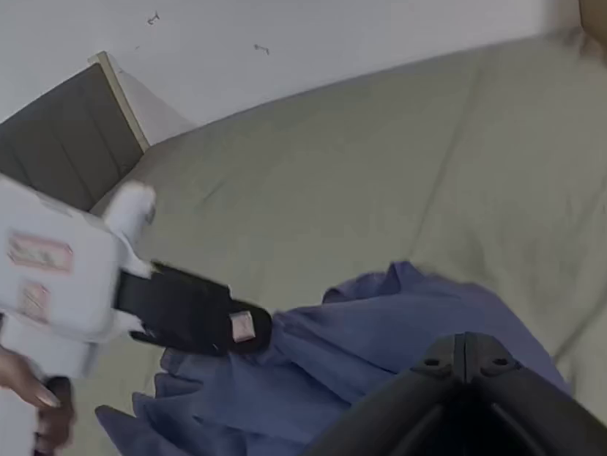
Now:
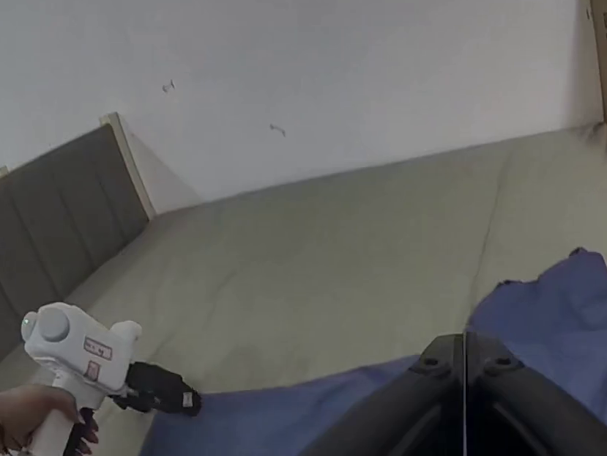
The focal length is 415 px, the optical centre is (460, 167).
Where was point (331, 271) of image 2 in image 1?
[314, 169]
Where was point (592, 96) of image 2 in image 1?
[569, 1]
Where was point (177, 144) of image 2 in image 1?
[166, 75]
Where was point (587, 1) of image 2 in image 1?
out of view
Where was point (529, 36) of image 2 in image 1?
out of view
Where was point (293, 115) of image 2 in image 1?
[277, 34]
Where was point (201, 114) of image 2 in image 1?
[187, 42]
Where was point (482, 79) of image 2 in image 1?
out of view
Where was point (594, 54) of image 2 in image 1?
out of view
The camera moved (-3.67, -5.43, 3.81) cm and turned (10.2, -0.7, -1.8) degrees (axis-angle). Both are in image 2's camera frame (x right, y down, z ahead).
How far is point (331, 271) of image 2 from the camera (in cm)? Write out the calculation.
Same point in image 1: (314, 169)
Lens distortion: too large to triangulate
Depth ≈ 67.5 cm
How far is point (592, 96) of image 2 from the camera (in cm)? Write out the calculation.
Same point in image 1: (569, 1)
Lens distortion: too large to triangulate
Depth ≈ 113.6 cm
